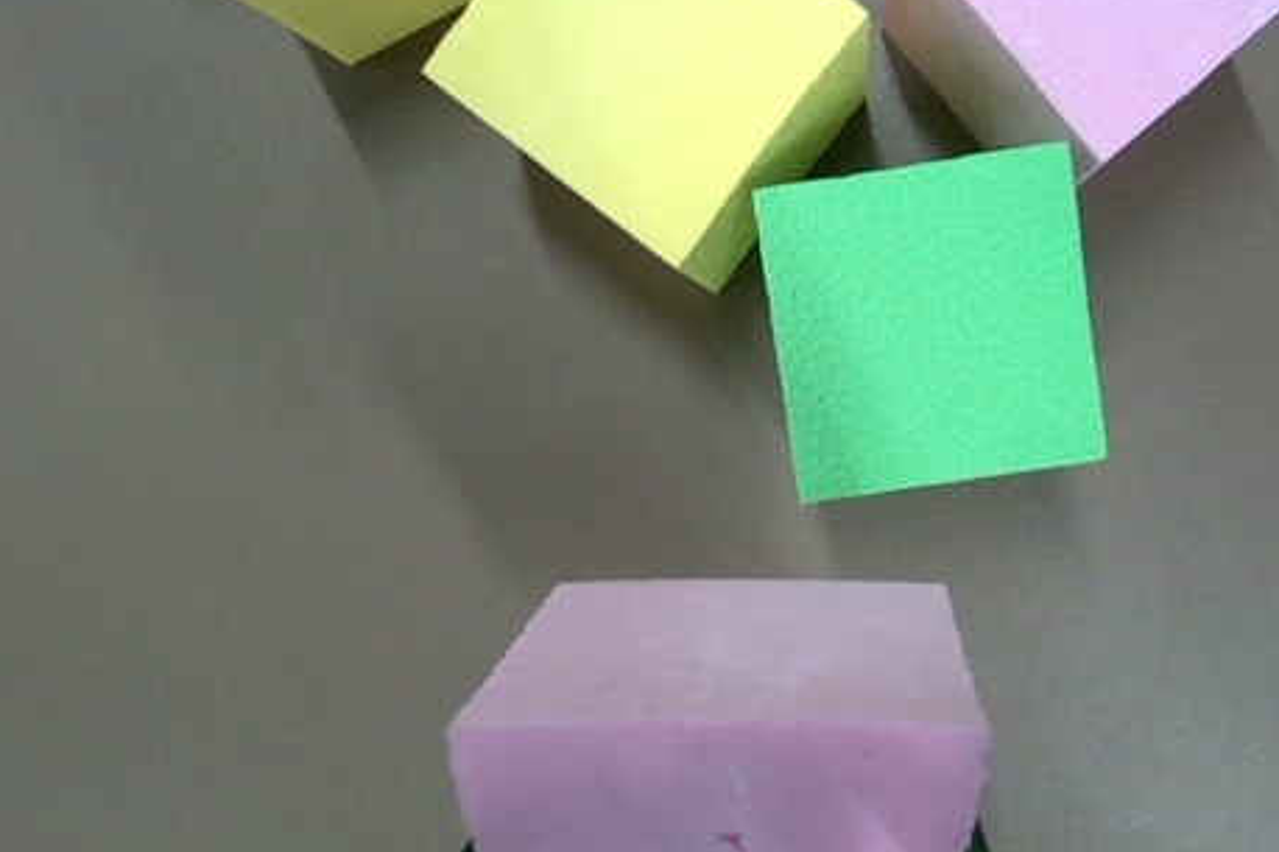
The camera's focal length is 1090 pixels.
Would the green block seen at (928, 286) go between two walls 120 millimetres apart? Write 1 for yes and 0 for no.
1
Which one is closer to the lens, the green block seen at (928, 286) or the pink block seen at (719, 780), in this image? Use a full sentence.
In the comparison between the green block seen at (928, 286) and the pink block seen at (719, 780), the closer to the camera is the pink block.
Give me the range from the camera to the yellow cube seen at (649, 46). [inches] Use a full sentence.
From the viewpoint of this photo, the yellow cube seen at (649, 46) is 7.9 inches away.
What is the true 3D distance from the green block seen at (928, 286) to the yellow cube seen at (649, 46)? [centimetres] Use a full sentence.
The yellow cube seen at (649, 46) lies at a distance from the green block seen at (928, 286) of about 6.9 centimetres.
